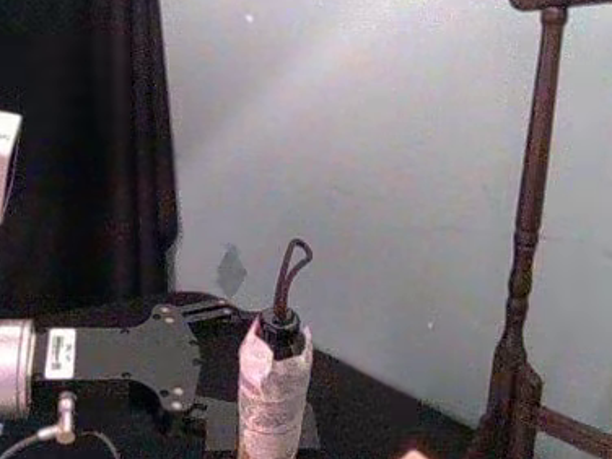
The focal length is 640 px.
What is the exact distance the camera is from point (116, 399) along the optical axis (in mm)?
366

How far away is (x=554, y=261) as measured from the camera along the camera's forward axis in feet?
1.665

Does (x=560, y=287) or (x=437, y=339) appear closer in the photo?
(x=560, y=287)

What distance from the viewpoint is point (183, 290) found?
0.993m

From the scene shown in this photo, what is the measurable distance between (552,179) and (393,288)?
19.6 cm

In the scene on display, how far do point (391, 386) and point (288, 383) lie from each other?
21.79 inches

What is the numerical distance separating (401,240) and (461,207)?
77mm

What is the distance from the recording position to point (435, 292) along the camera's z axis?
0.601 metres

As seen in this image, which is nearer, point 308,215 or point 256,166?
point 308,215

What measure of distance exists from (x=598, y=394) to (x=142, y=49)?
73.3 centimetres

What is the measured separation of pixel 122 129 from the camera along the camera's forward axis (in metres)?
0.923

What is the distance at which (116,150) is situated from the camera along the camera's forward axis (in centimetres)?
92.9

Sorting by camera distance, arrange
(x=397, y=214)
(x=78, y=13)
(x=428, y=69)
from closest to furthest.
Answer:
(x=428, y=69) → (x=397, y=214) → (x=78, y=13)

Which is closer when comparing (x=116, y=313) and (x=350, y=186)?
(x=350, y=186)

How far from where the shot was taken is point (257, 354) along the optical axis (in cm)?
11.5

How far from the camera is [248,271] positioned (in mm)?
838

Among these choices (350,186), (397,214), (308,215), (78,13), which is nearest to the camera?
(397,214)

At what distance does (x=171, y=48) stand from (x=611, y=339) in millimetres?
696

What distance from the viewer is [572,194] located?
1.609ft

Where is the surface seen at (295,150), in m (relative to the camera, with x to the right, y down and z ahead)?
(-0.013, -0.090, 0.731)

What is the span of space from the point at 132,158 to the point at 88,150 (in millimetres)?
68

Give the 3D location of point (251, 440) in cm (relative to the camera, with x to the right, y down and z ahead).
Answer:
(-1.1, 4.2, 12.7)

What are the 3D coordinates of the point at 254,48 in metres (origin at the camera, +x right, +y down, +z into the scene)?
(-0.062, -0.219, 0.766)
